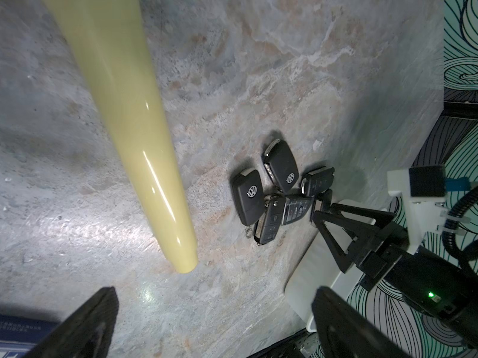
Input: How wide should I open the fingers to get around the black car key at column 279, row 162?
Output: 3.6cm
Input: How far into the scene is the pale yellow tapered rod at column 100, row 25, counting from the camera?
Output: 8.6cm
